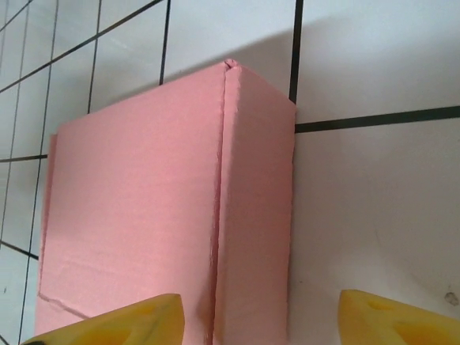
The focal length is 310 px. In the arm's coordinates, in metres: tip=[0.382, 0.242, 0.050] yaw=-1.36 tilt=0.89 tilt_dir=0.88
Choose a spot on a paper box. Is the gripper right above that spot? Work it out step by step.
Paper box: pixel (141, 206)
Going straight down, the gripper lands at: (317, 294)
Gap right in the image ≈ -0.054 m
Gap up in the image ≈ 0.035 m
Image right, in the arm's axes = (cos(yaw), sin(yaw)) = (cos(-1.36), sin(-1.36)) = (0.209, -0.978)
Image up, in the arm's axes = (-sin(yaw), cos(yaw)) = (0.978, 0.209)
Move = gap right * image right + gap up * image up = -0.054 * (0.209, -0.978) + 0.035 * (0.978, 0.209) = (0.023, 0.060) m
Goal = tip + move = (0.382, 0.242) + (0.023, 0.060) = (0.405, 0.302) m
Length of the move = sqrt(0.023^2 + 0.060^2) = 0.064 m
Lined up (within 0.02 m)? 0.064 >= 0.02, so no
